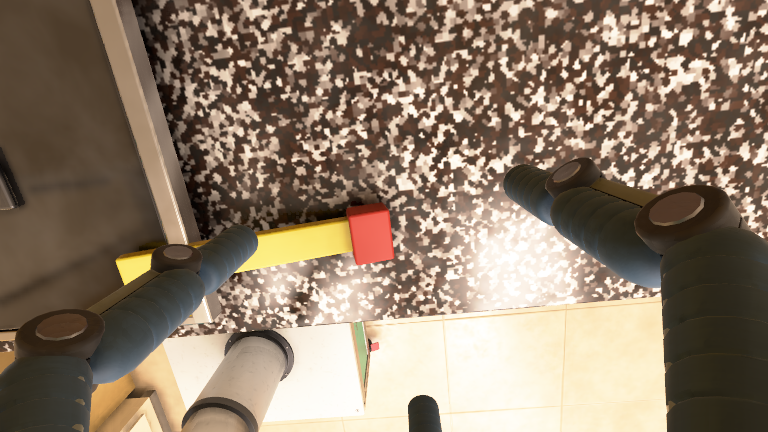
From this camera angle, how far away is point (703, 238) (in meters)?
0.059

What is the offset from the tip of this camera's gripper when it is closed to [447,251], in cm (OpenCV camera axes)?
(4.2, -0.6, 9.6)

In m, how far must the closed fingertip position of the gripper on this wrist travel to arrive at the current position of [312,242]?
0.092

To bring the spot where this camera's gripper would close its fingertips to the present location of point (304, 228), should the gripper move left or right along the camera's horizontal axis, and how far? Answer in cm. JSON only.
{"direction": "left", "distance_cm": 5.8}

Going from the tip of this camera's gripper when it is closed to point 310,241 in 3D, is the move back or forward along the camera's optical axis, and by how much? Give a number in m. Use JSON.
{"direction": "forward", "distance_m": 0.073}

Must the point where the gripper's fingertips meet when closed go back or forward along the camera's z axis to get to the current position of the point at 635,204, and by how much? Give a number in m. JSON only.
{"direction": "back", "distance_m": 0.083}

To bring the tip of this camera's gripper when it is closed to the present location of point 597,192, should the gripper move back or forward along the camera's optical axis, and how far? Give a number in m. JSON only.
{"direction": "back", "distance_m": 0.072}

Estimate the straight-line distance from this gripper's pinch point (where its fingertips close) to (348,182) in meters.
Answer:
0.103

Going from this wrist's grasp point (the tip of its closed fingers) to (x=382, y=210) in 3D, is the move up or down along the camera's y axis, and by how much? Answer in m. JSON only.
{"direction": "up", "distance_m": 0.035}

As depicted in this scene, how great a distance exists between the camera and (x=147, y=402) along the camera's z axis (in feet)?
4.524

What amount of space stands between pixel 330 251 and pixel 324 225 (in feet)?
0.063

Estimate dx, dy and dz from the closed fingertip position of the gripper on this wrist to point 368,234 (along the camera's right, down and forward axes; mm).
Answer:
(-15, -20, 67)

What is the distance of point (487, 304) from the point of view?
27.2cm

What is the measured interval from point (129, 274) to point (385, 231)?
0.536 feet

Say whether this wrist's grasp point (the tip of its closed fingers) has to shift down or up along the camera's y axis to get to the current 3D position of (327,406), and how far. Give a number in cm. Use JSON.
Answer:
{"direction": "down", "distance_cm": 53.6}

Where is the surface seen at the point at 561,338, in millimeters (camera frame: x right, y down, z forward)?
(668, 461, 1322)

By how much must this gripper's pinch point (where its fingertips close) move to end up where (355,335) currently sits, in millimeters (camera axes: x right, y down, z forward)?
(-90, 328, 893)

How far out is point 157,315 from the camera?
3.71 inches

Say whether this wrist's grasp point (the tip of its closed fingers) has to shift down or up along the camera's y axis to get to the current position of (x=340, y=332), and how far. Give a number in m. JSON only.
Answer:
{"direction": "down", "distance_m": 0.289}

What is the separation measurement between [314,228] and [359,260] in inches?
1.46
